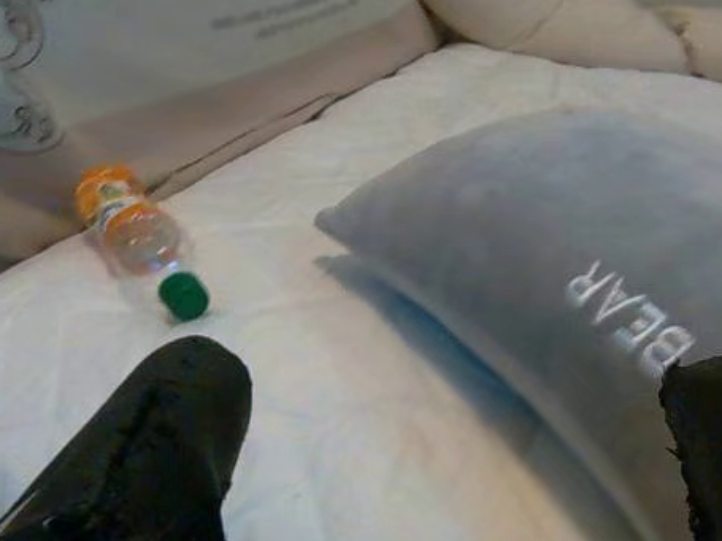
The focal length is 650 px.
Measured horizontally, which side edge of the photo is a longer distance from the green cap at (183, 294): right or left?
right
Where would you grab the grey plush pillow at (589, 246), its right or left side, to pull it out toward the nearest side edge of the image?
right
